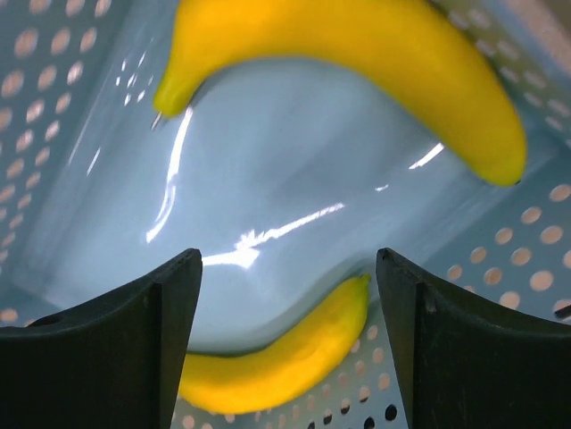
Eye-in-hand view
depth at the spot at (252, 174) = 17.9 centimeters
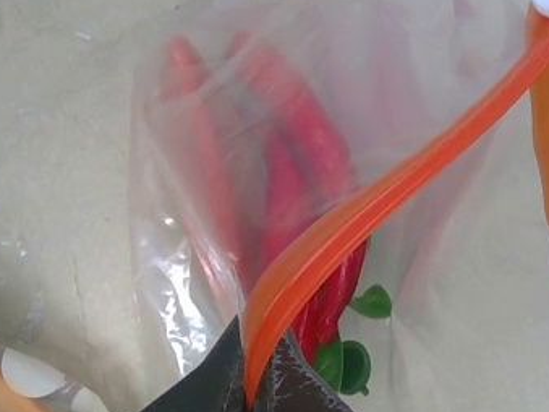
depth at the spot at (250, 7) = 35.1 centimeters
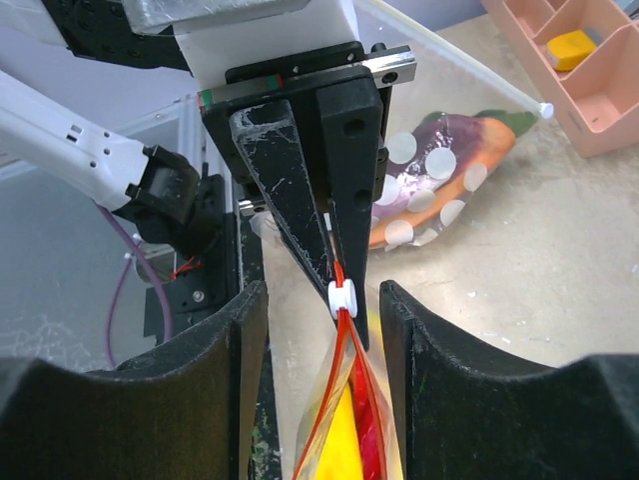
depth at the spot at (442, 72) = 36.2 centimeters
